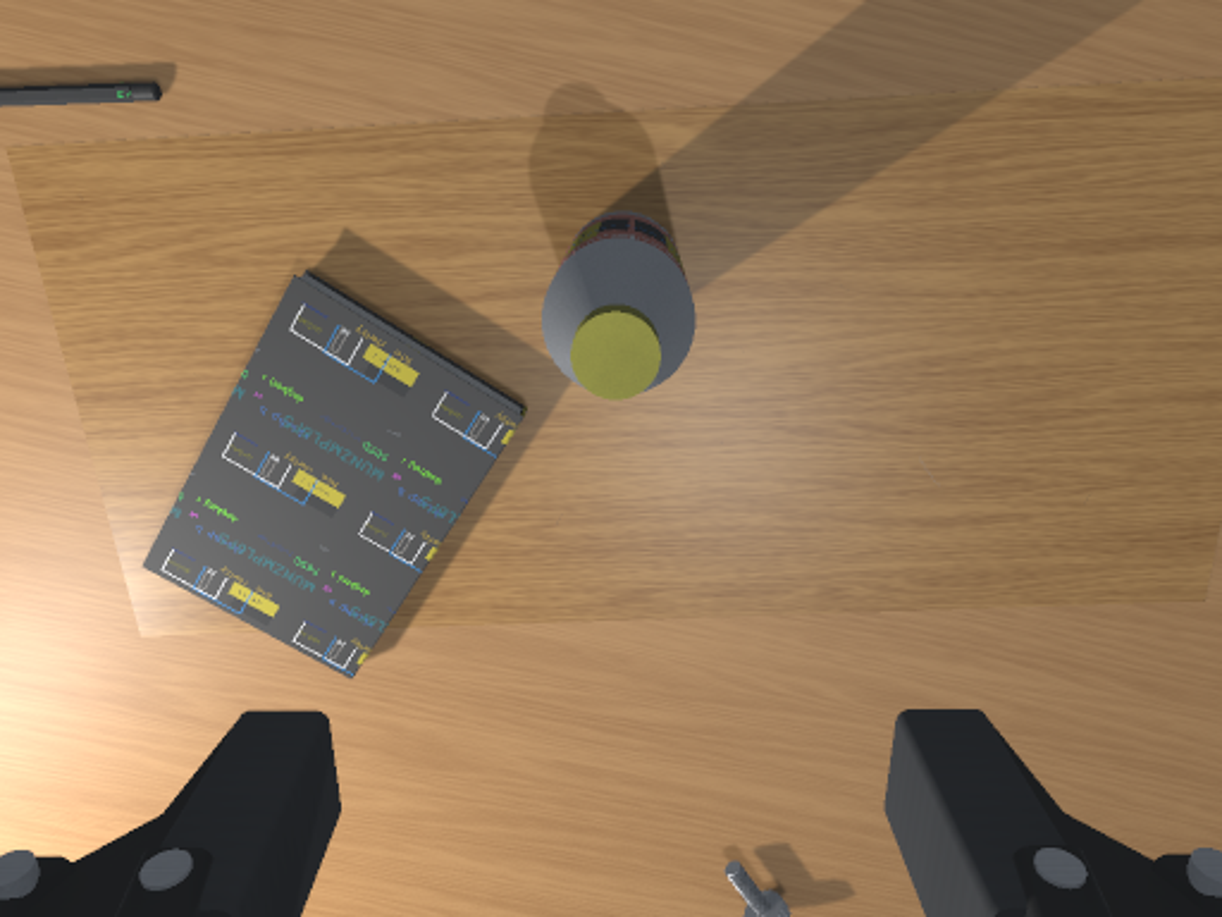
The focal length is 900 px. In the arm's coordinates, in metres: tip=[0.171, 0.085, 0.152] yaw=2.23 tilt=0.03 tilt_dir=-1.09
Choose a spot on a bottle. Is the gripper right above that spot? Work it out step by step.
Bottle: pixel (624, 285)
Going straight down, the gripper lands at: (626, 363)
Gap right in the picture ~ 0.000 m
Gap up in the picture ~ 0.021 m
Picture right, in the arm's axes = (cos(yaw), sin(yaw)) = (cos(2.23), sin(2.23)) = (-0.612, 0.790)
Picture up, in the arm's axes = (-sin(yaw), cos(yaw)) = (-0.790, -0.612)
Move = gap right * picture right + gap up * picture up = 0.000 * (-0.612, 0.790) + 0.021 * (-0.790, -0.612) = (-0.017, -0.013) m
Target = tip + move = (0.171, 0.085) + (-0.017, -0.013) = (0.154, 0.072) m
Distance to move = sqrt((-0.017)**2 + (-0.013)**2) = 0.021 m
Lined up (within 0.02 m)? 0.021 >= 0.02, so no
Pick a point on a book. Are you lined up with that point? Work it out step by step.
Book: pixel (330, 476)
Going straight down, the gripper lands at: (626, 363)
Gap right in the picture ~ -0.162 m
Gap up in the picture ~ -0.105 m
Picture right, in the arm's axes = (cos(yaw), sin(yaw)) = (cos(2.23), sin(2.23)) = (-0.612, 0.790)
Picture up, in the arm's axes = (-sin(yaw), cos(yaw)) = (-0.790, -0.612)
Move = gap right * picture right + gap up * picture up = -0.162 * (-0.612, 0.790) + (-0.105) * (-0.790, -0.612) = (0.182, -0.064) m
Target = tip + move = (0.171, 0.085) + (0.182, -0.064) = (0.353, 0.021) m
Distance to move = sqrt(0.182**2 + (-0.064)**2) = 0.193 m
Lined up (within 0.02 m)? 0.193 >= 0.02, so no
